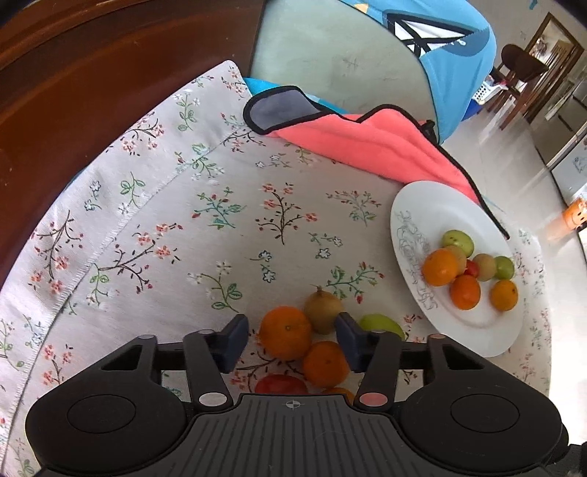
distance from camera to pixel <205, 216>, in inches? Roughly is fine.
~8 inches
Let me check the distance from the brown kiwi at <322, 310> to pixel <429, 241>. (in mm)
~150 millimetres
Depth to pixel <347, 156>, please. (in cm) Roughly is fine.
~27 centimetres
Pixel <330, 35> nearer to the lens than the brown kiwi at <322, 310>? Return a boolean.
false
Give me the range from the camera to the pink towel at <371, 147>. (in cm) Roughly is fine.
~27 centimetres
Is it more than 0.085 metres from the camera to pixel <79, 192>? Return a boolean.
true
